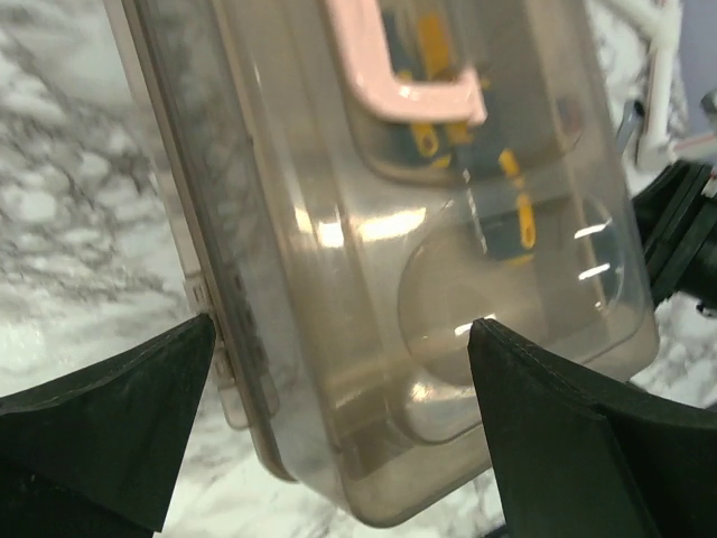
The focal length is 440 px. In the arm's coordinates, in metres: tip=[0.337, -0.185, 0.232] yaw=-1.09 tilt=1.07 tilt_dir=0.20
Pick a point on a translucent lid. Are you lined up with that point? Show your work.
Translucent lid: pixel (267, 112)
Spot straight below the gripper: (227, 331)
Gap right in the image ≈ -0.029 m, ignoring height (the point only appears right of the landing spot because of the viewpoint)
Gap up in the image ≈ 0.069 m
Image right, in the arm's axes = (cos(yaw), sin(yaw)) = (cos(-1.09), sin(-1.09)) = (0.462, -0.887)
Image up, in the arm's axes = (-sin(yaw), cos(yaw)) = (0.887, 0.462)
Move = gap right × image right + gap up × image up = -0.029 × (0.462, -0.887) + 0.069 × (0.887, 0.462) = (0.048, 0.058) m
New position = tip + move = (0.337, -0.185) + (0.048, 0.058) = (0.385, -0.127) m
Distance to move = √(0.048² + 0.058²) = 0.075 m
Lined up (within 0.02 m)? 0.075 ≥ 0.02, so no
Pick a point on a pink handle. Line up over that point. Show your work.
Pink handle: pixel (404, 101)
Spot straight below the gripper: (227, 331)
Gap right in the image ≈ 0.022 m
Gap up in the image ≈ 0.085 m
Image right, in the arm's axes = (cos(yaw), sin(yaw)) = (cos(-1.09), sin(-1.09)) = (0.462, -0.887)
Image up, in the arm's axes = (-sin(yaw), cos(yaw)) = (0.887, 0.462)
Move = gap right × image right + gap up × image up = 0.022 × (0.462, -0.887) + 0.085 × (0.887, 0.462) = (0.086, 0.020) m
New position = tip + move = (0.337, -0.185) + (0.086, 0.020) = (0.423, -0.165) m
Distance to move = √(0.086² + 0.020²) = 0.088 m
Lined up to begin with (within 0.02 m)? 0.088 ≥ 0.02, so no
